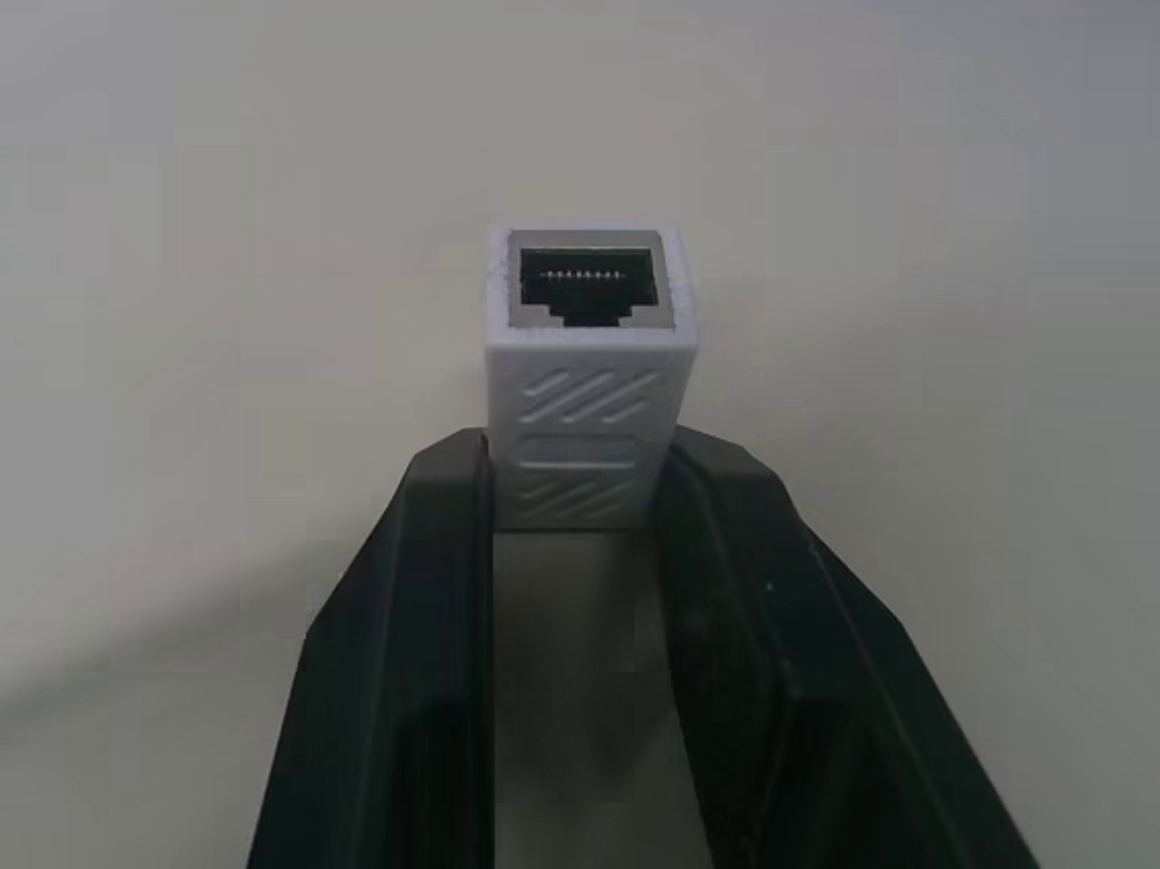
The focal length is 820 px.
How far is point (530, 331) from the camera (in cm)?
7.6
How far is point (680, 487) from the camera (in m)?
0.083
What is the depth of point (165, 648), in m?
0.098
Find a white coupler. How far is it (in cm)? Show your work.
Position in the image: (590, 362)
Opposite edges: (487, 379), (688, 379)
Span in pixels = 688 - 487 = 201 px
Actual span ≈ 1.9 cm
Distance from the camera = focal length × actual span / span in pixels = 820 × 1.9 / 201 = 7.8 cm
